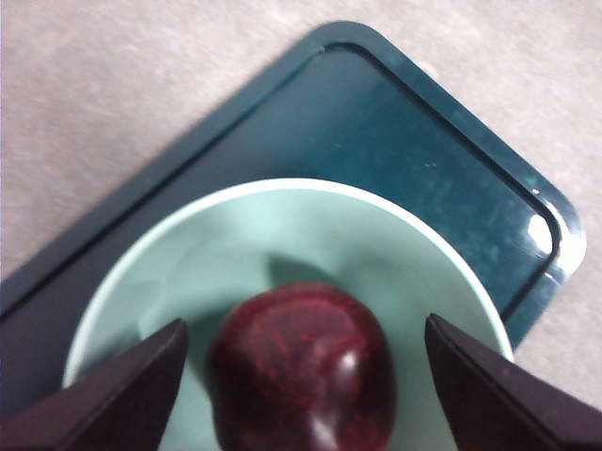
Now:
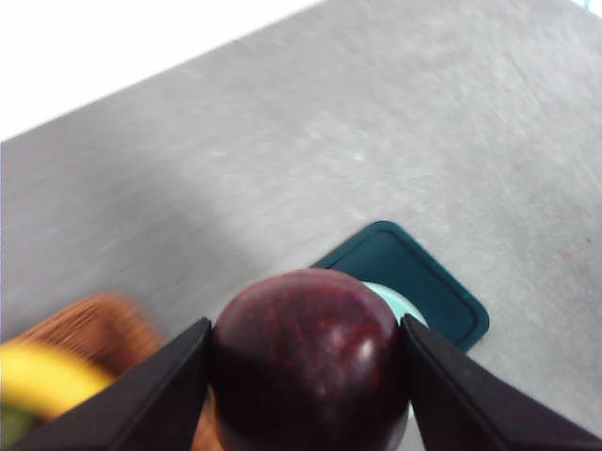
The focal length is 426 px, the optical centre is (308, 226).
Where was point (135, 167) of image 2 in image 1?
out of view
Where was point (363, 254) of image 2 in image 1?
[298, 104]
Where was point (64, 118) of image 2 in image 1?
out of view
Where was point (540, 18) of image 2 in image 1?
out of view
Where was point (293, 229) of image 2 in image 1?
[127, 57]
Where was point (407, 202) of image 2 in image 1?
out of view
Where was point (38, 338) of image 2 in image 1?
out of view
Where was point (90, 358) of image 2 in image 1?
out of view
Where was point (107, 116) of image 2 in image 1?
out of view
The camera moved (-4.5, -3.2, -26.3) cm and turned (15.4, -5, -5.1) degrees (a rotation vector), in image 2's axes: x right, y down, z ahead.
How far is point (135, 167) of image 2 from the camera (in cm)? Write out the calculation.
Match in image 1: out of view, so can't triangulate
Depth by eye ≈ 51.5 cm
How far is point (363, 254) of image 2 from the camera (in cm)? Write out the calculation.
Match in image 1: (298, 104)
Lens distortion: small
Corrected for the turn = (298, 104) rotated by (-15.4, 5, 5.1) degrees = (341, 223)
Parallax in y = 223 − 254 = -31 px
Pixels from centre = 223 − 226 = -3 px
Depth = (focal length × move down − pixels from centre × move ahead) / parallax = (426 × (-3.2) − (-3) × (-26.3)) / (-31) = (-1363.2 − 78.9) / (-31) = -1442.1 / (-31) = 46.5 cm
